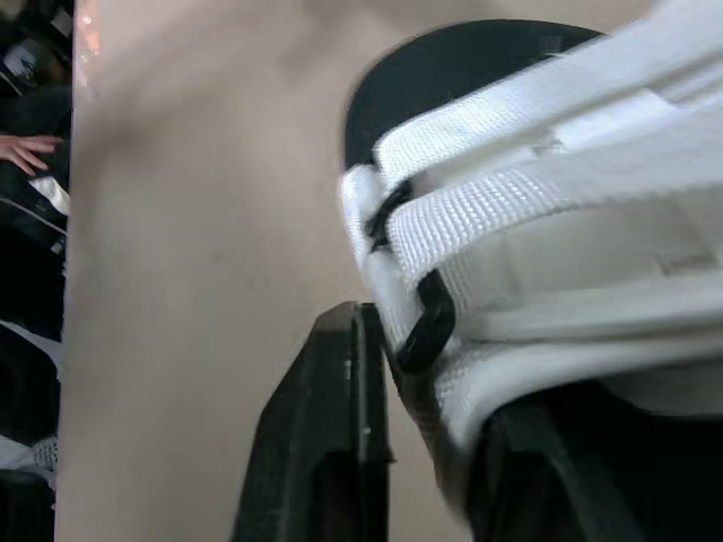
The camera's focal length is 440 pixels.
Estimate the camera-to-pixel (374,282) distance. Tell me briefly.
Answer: About 74 millimetres from the camera.
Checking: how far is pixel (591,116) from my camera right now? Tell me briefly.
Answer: Pixel (591,116) sits about 74 millimetres away.
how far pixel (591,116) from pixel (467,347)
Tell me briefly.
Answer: Around 46 millimetres, point to point.
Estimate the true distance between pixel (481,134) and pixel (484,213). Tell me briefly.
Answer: The distance is about 24 millimetres.
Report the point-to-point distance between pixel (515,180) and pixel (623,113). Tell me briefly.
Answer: Estimated: 25 millimetres.
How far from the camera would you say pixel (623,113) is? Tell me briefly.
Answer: I'd estimate 71 millimetres.
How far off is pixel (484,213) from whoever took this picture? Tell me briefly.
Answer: It's roughly 62 millimetres from the lens.
